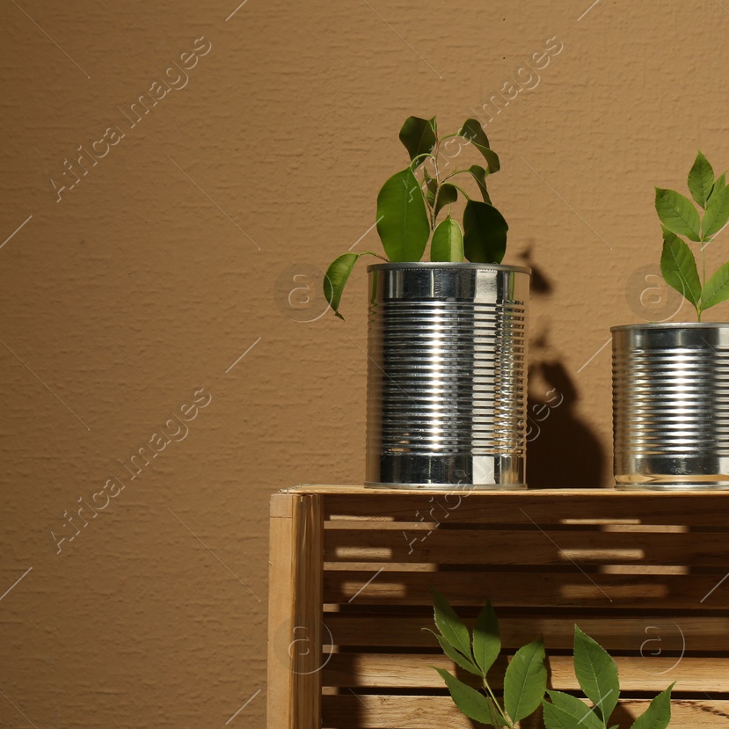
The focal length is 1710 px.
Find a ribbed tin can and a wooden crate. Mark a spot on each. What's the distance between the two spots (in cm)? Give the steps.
Ribbed tin can: at (448, 375), depth: about 81.0 cm
Wooden crate: at (633, 595), depth: about 91.8 cm
Offset in the image plane: about 14.8 cm
Depth offset = 91.8 - 81.0 = 10.8 cm
Total distance = sqrt(offset in the image plane^2 + depth offset^2) = sqrt(14.8^2 + 10.8^2) = 18.3 cm
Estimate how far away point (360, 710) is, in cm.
91.3
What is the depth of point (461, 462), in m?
0.807
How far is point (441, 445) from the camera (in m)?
0.807
